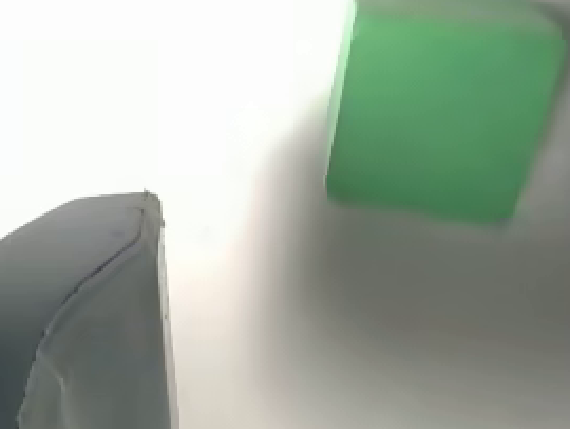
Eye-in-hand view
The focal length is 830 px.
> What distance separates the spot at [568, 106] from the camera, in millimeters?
212 mm
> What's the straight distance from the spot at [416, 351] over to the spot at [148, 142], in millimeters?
97 mm
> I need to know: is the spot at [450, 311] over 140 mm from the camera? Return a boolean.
true
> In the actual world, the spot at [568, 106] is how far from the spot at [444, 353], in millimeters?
76 mm
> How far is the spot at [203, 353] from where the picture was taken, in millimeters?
249 mm
